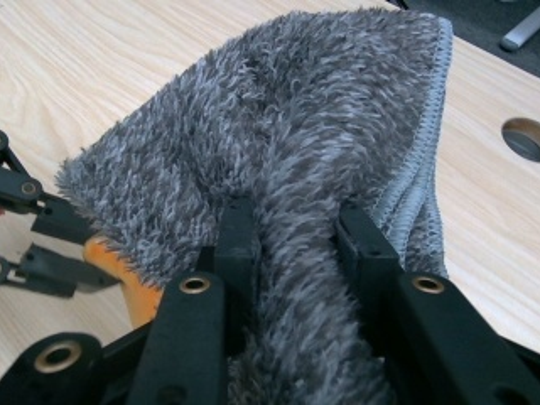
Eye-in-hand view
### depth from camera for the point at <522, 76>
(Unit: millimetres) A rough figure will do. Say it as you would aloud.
three hundred fifty-seven millimetres

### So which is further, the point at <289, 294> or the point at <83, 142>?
the point at <83, 142>

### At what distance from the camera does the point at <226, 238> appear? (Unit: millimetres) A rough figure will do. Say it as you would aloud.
eighty-two millimetres

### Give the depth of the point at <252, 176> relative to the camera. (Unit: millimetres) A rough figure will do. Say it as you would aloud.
one hundred five millimetres

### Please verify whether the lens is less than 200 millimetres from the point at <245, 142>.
yes

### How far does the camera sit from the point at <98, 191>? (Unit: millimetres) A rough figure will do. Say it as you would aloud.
one hundred millimetres

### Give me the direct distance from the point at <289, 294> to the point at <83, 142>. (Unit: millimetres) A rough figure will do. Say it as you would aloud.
two hundred fifty-two millimetres

